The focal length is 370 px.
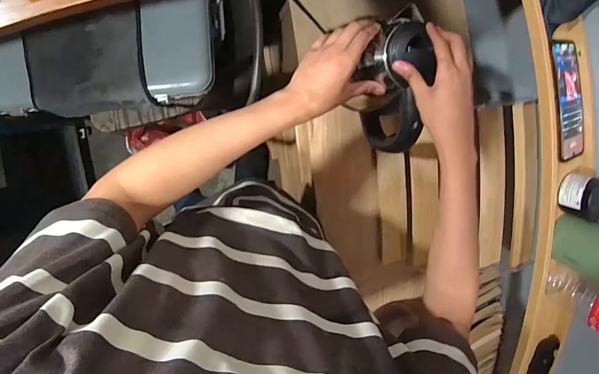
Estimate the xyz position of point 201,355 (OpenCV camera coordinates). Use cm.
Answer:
(-5.9, 11.3, 22.4)

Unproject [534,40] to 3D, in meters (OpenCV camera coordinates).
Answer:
(0.338, -0.178, 0.414)

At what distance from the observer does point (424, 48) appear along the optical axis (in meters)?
0.43

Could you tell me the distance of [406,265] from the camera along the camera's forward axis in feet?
2.60

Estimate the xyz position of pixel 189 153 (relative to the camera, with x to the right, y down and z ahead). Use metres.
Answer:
(-0.113, -0.034, 0.373)

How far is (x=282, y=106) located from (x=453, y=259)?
0.897 feet

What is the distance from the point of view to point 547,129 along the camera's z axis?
0.43 m

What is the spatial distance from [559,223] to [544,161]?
0.328 feet

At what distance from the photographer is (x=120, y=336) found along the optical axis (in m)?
0.21

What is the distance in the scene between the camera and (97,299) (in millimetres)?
239

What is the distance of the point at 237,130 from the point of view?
0.40 metres

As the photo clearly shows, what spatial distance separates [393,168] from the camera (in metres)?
0.71

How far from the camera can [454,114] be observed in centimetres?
39.6

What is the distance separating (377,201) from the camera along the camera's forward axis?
2.395 feet
